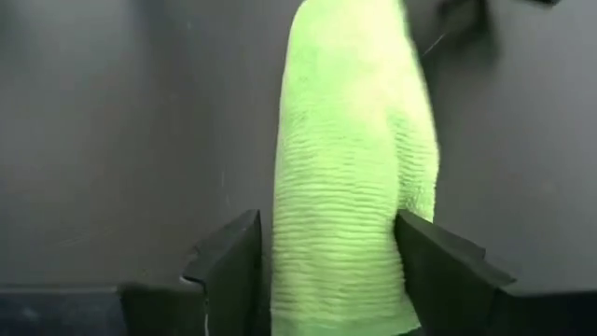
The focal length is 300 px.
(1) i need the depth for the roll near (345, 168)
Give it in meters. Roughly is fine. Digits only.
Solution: 0.10
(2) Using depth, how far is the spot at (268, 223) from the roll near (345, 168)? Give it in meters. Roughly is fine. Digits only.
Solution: 0.05
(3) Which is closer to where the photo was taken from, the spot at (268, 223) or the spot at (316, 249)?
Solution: spot at (316, 249)
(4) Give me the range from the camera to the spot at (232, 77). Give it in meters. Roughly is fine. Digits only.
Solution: 0.16
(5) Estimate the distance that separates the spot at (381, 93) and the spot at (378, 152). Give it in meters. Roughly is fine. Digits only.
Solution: 0.02
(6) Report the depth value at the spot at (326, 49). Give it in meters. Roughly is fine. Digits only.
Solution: 0.11
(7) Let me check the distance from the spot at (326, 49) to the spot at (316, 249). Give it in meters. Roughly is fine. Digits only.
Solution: 0.07
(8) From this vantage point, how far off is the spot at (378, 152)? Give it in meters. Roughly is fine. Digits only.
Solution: 0.10
